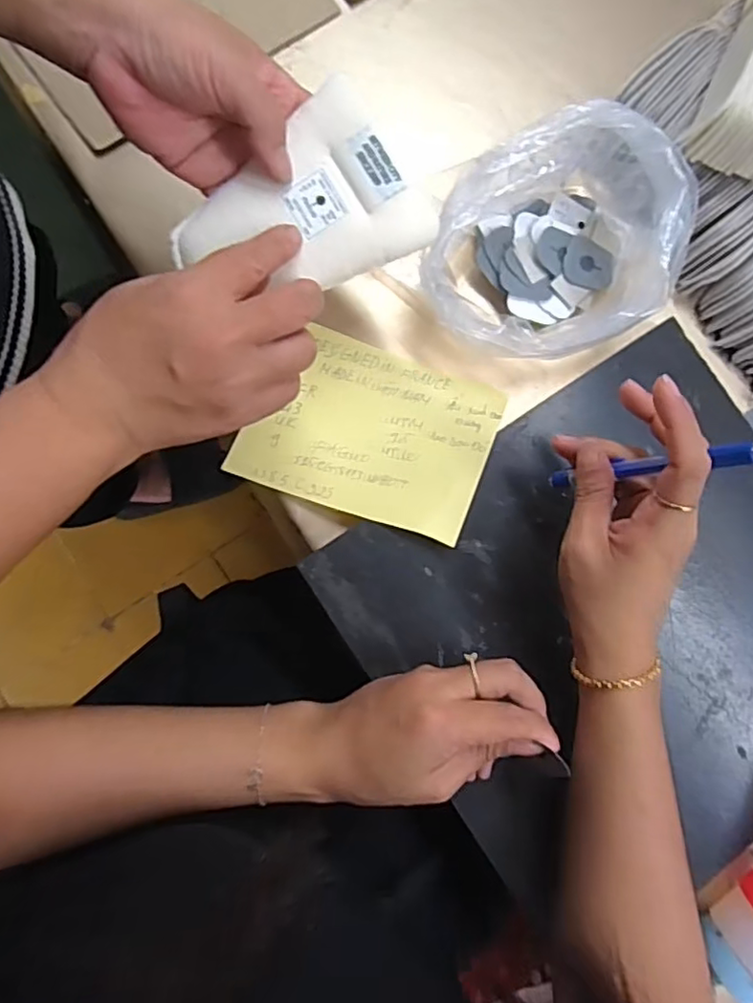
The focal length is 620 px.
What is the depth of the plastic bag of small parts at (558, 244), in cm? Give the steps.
Opposite edges: (420, 258), (684, 256)
Actual size ≈ 17.2 cm
Size in pixels = √((684 − 420)² + (258 − 256)²) = 264 px
Distance from the camera = focal length × actual size / size in pixels = 620 × 17.2 / 264 = 40.4 cm
